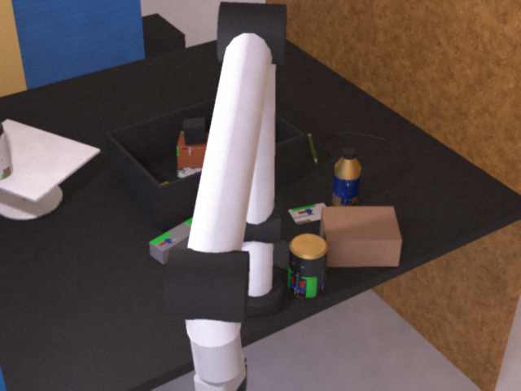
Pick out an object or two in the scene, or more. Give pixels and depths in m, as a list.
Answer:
- block [194, 131]: 1.922 m
- card [307, 213]: 1.868 m

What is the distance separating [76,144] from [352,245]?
0.661m

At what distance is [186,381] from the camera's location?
91.17 inches

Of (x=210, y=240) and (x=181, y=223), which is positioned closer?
(x=210, y=240)

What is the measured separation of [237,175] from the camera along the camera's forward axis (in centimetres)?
104.4

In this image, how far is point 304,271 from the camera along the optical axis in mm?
1602

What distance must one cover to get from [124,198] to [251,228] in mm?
513

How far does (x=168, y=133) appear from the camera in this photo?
200.6 cm

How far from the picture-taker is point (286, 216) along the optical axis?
1.862 metres

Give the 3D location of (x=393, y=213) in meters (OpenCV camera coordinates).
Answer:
(0.280, 0.038, 1.755)

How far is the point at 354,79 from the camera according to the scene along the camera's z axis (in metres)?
2.350

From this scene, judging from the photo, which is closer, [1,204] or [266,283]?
[266,283]

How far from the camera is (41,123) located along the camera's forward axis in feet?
7.116

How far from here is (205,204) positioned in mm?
1025

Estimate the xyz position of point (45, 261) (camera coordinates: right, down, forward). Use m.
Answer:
(-0.445, 0.137, 1.727)

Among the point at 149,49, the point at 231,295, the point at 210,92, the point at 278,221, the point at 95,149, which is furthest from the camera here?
the point at 149,49

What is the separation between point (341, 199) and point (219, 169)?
33.81 inches

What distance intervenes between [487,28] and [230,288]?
1156mm
